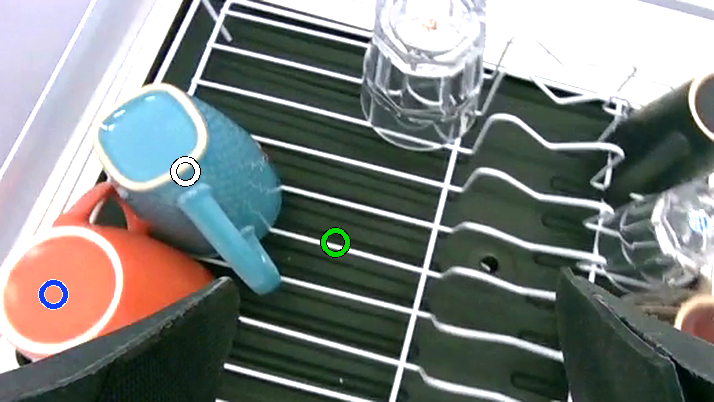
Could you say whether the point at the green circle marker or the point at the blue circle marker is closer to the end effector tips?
The point at the blue circle marker
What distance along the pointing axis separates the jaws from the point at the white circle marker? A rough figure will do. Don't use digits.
Four inches
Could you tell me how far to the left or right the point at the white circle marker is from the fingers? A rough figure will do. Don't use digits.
Left by four inches
